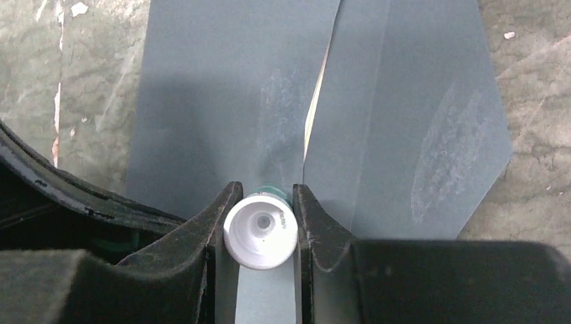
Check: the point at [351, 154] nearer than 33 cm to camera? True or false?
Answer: True
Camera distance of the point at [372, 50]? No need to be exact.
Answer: The depth is 16 cm.
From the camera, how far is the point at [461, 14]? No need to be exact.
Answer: Close to 16 cm.
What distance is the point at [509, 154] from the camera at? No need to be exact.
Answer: 16 cm from the camera.
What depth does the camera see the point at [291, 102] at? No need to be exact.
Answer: 17 cm.
